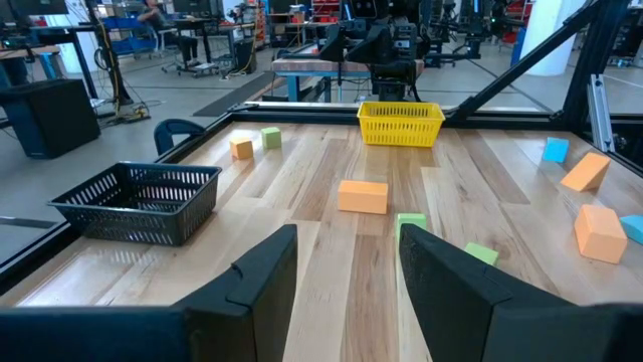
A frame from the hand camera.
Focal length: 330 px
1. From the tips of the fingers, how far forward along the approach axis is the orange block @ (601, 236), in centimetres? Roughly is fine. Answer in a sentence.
The forward offset of the orange block @ (601, 236) from the gripper's fingertips along the tool axis is 18cm.
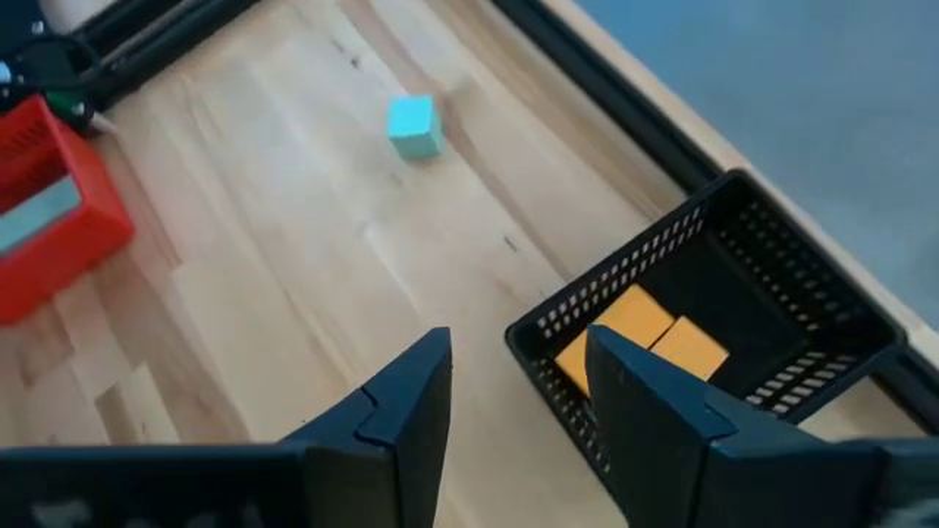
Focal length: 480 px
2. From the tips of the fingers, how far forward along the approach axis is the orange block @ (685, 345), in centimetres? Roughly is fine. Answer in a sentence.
The forward offset of the orange block @ (685, 345) from the gripper's fingertips along the tool axis is 12cm.
